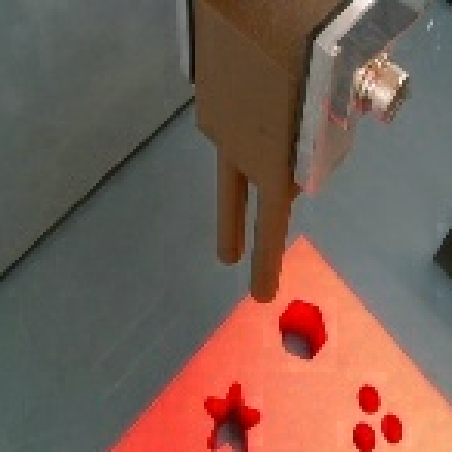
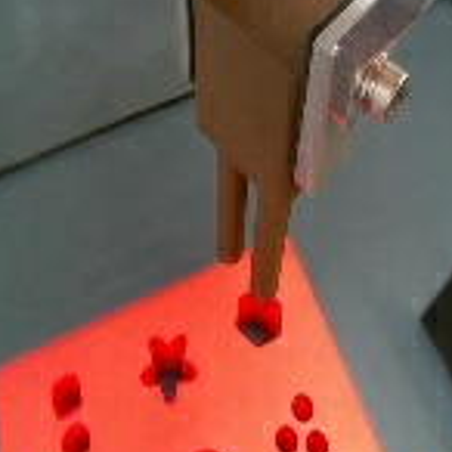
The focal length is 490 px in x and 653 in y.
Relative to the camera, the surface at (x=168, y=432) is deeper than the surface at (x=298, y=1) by 19.3 centimetres.
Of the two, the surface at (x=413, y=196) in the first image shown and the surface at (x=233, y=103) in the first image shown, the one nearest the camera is the surface at (x=233, y=103) in the first image shown.
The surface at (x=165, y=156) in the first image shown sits 47.1 centimetres from the camera.
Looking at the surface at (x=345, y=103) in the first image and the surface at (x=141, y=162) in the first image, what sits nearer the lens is the surface at (x=345, y=103) in the first image.
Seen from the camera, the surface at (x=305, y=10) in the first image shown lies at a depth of 13.5 centimetres.
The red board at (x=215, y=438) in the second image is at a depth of 32.3 centimetres.
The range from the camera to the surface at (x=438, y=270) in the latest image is 43.9 centimetres.
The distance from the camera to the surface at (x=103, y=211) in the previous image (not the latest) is 44.6 centimetres.
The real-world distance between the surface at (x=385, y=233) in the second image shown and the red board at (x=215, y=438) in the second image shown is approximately 22.5 centimetres.
